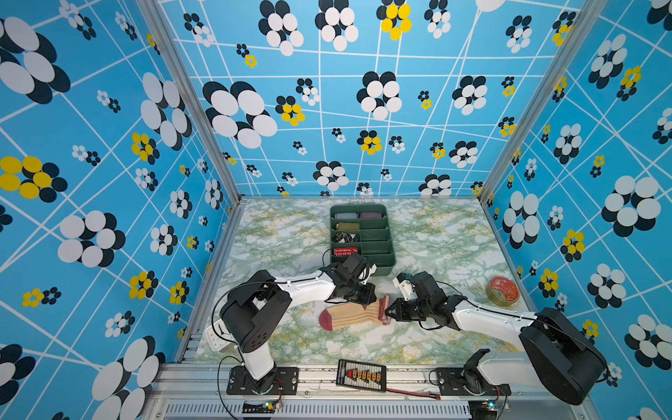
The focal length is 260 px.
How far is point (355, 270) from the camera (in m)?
0.73
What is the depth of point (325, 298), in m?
0.64
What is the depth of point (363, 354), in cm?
80.2
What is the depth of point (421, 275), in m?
0.73
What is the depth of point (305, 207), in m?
1.19
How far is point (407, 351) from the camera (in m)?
0.81
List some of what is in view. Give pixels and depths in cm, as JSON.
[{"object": "red green tape roll", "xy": [504, 289], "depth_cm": 89.5}]
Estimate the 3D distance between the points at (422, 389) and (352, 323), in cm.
27.2
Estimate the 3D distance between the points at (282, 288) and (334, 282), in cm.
17.4
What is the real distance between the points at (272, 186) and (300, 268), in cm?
45.2
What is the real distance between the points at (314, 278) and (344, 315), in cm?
32.4
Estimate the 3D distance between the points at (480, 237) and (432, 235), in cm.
20.0
